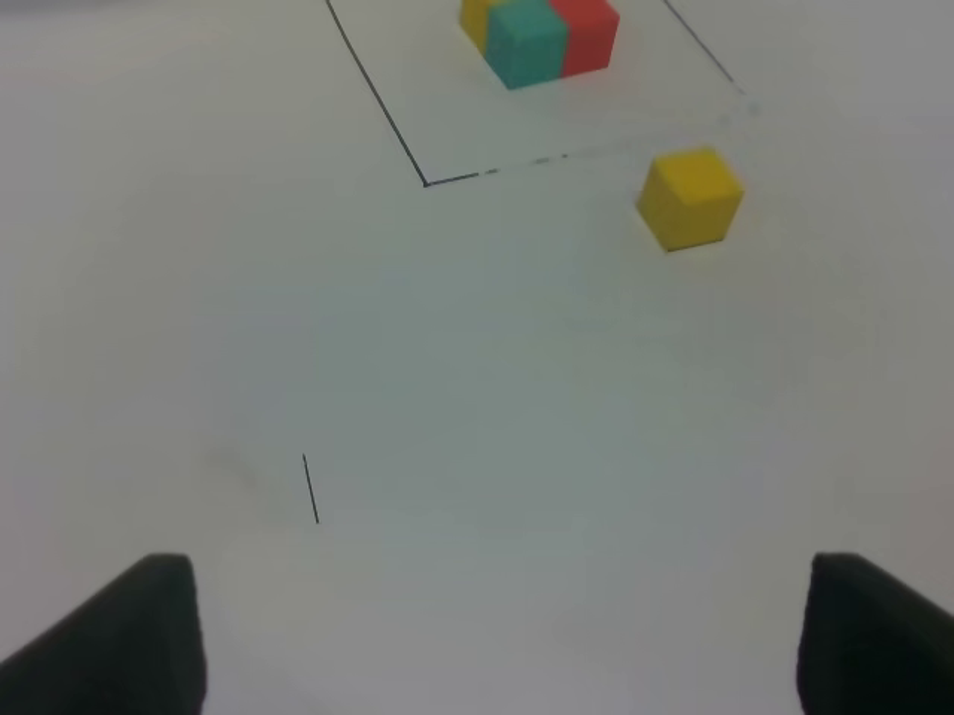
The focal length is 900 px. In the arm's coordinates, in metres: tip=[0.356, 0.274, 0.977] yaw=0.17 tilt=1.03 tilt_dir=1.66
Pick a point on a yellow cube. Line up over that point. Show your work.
Yellow cube: pixel (690, 197)
Spot straight below the gripper: below the image
Offset right in the image ≈ 0.139 m
Offset up in the image ≈ 0.314 m
Image right, in the arm's axes = (cos(yaw), sin(yaw)) = (cos(0.17), sin(0.17)) = (0.986, 0.169)
Image up, in the arm's axes = (-sin(yaw), cos(yaw)) = (-0.169, 0.986)
Move = offset right × image right + offset up × image up = 0.139 × (0.986, 0.169) + 0.314 × (-0.169, 0.986) = (0.084, 0.333) m
Target = tip + move = (0.356, 0.274) + (0.084, 0.333) = (0.440, 0.607) m
Length of the move = √(0.084² + 0.333²) = 0.343 m
Lined up before moving (within 0.02 m)? 0.343 ≥ 0.02, so no
